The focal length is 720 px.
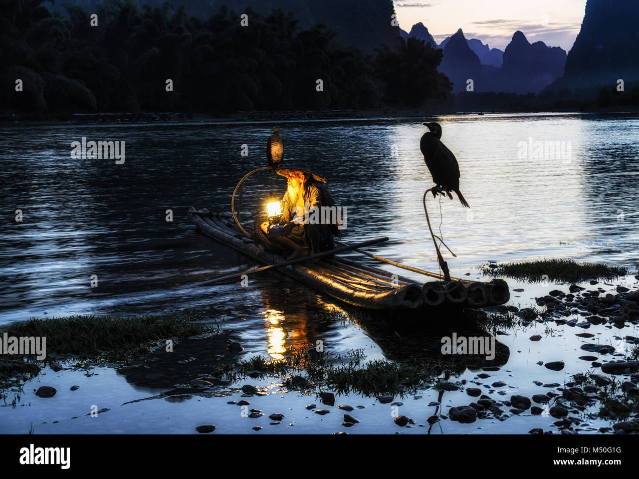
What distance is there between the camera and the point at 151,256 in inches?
630

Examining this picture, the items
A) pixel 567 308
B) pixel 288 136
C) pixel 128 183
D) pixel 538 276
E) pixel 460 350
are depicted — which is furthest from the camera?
pixel 288 136

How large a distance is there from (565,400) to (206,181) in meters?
27.4

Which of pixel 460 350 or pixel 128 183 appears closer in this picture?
pixel 460 350

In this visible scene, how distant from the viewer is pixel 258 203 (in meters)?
24.8

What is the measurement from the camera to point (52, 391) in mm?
7722

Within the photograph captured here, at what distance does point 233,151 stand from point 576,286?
41.8 m

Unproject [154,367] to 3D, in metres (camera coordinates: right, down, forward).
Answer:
(-1.97, 1.52, 8.54)

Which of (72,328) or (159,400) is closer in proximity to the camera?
(159,400)

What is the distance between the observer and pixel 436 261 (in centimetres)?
1465

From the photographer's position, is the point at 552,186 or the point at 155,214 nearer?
the point at 155,214

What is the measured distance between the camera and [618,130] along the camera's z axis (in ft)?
240

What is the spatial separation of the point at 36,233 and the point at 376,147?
39.0 m

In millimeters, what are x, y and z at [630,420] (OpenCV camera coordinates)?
(2901, 1684, 6665)

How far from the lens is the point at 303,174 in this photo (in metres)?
12.8

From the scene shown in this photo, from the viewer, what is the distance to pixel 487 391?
7639 mm

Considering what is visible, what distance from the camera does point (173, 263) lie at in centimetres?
1518

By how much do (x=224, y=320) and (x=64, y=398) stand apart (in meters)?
3.42

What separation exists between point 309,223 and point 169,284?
9.33 feet

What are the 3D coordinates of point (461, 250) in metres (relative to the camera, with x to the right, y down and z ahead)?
(3.16, 0.25, 15.89)

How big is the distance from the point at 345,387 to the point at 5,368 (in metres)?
4.03

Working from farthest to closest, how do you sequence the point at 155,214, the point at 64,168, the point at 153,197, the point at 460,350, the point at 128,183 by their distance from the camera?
the point at 64,168 > the point at 128,183 > the point at 153,197 > the point at 155,214 > the point at 460,350

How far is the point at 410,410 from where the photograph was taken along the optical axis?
282 inches
